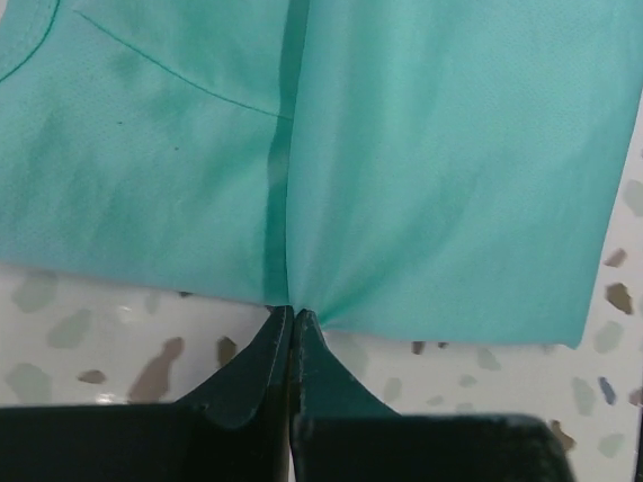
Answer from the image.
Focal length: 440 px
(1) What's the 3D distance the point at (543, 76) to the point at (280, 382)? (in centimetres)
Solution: 17.3 cm
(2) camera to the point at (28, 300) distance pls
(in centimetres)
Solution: 14.7 cm
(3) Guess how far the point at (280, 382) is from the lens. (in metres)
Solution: 0.086 m
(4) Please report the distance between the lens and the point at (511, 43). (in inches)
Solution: 7.1 in
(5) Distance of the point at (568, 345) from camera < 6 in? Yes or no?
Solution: No
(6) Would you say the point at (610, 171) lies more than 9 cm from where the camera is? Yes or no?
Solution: Yes
